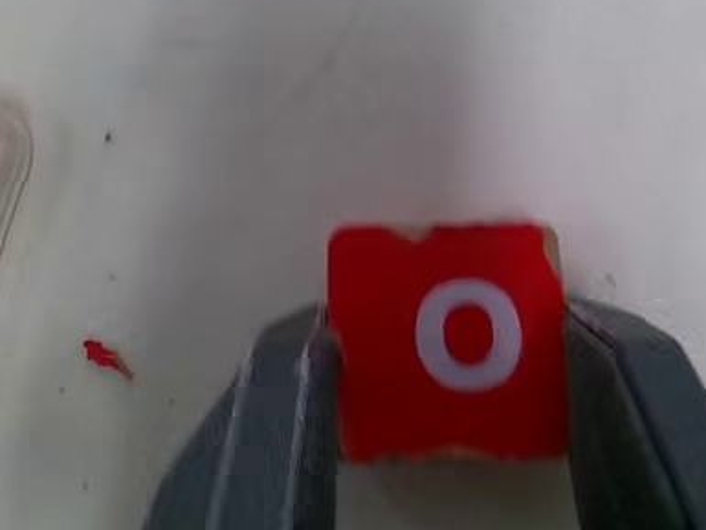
Seen from the camera, the point at (668, 173) lies further off than the point at (703, 450) by about 1.8 inches.
Of the two, the point at (475, 433) and the point at (268, 479), the one nearest the camera is the point at (268, 479).
From where the picture was taken, the point at (494, 228) is about 3.8 inches away.
The distance from the point at (494, 228) to the point at (703, 450) is 1.6 inches.
A straight line from the point at (406, 371) to the point at (268, 479) would be 1.3 inches long.
Between the point at (406, 371) and the point at (433, 33), the more distant from the lens is the point at (433, 33).
As the crow flies, the point at (668, 173) to the point at (475, 433) is 2.0 inches.
